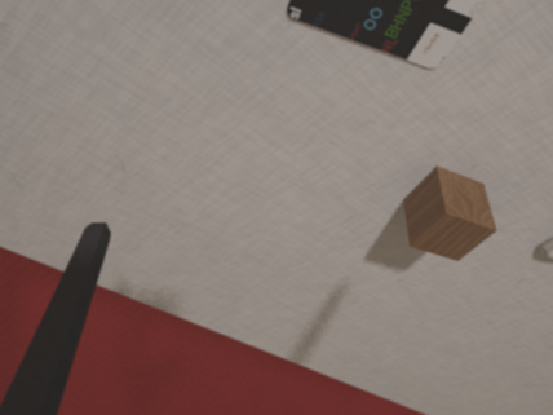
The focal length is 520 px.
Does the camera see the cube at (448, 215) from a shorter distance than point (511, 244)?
yes
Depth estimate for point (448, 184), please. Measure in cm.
Estimated at 20.2 cm.
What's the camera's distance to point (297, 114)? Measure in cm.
About 18.9 cm.
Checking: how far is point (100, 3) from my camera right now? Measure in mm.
That's 160 mm.
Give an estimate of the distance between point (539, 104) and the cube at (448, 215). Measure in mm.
Just about 51 mm.
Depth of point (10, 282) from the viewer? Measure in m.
Somewhere near 1.893 m.
